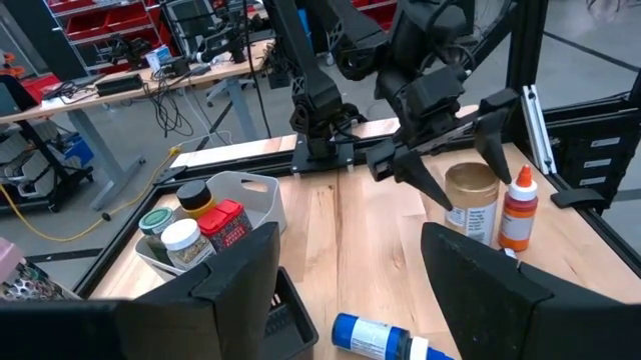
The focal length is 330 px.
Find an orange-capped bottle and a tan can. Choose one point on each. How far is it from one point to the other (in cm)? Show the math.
Orange-capped bottle: pixel (519, 204), depth ~ 37.1 cm
Tan can: pixel (471, 178), depth ~ 37.7 cm
Difference in the image plane ~ 6.1 cm
Depth difference = 37.7 - 37.1 = 0.6 cm
Total distance = sqrt(difference in the image plane**2 + depth difference**2) = sqrt(6.1**2 + 0.6**2) = 6.1 cm
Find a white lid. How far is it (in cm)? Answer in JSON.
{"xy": [181, 234], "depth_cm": 39.1}
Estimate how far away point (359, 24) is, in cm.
43.9
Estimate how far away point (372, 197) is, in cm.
55.7
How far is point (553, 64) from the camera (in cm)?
299.0
